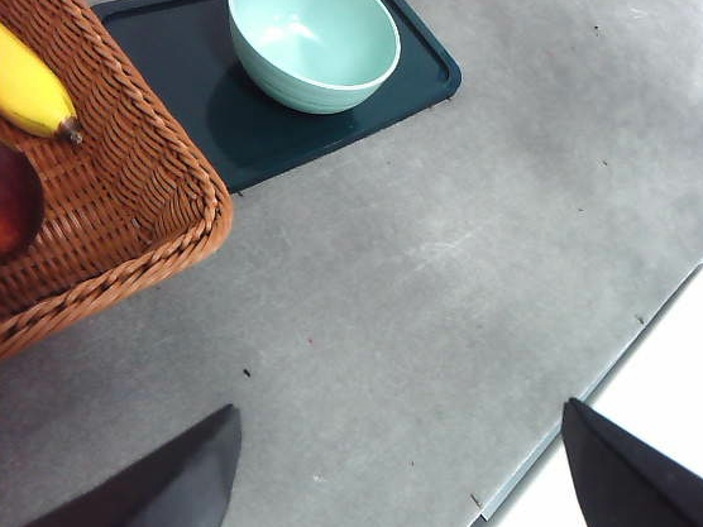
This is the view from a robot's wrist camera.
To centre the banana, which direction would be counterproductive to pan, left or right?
right

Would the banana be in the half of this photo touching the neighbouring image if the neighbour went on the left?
yes

